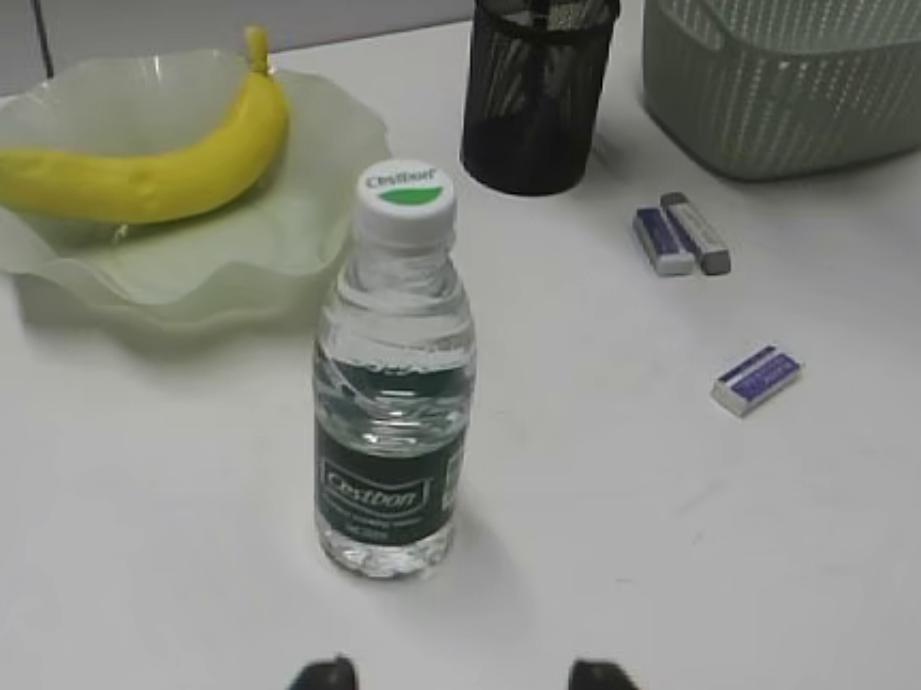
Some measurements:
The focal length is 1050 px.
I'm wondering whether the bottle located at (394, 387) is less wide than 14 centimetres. yes
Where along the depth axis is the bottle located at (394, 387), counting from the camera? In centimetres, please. 35.4
